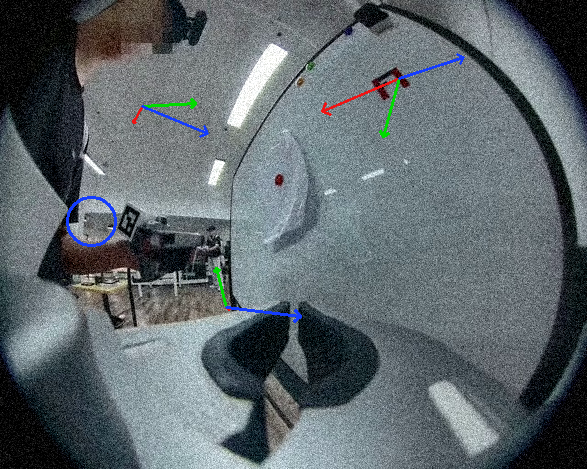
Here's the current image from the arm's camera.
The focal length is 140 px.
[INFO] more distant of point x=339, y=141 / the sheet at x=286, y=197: the sheet at x=286, y=197
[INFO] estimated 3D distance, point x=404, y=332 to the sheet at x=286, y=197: 31.8 cm
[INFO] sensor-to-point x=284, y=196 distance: 32.6 cm
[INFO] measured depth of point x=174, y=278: 279.6 cm
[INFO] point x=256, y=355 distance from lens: 6.3 cm
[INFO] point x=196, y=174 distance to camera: 381.4 cm
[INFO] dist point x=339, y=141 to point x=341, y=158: 3.4 cm
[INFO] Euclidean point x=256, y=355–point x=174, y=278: 423.1 cm
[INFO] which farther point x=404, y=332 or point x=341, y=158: point x=341, y=158
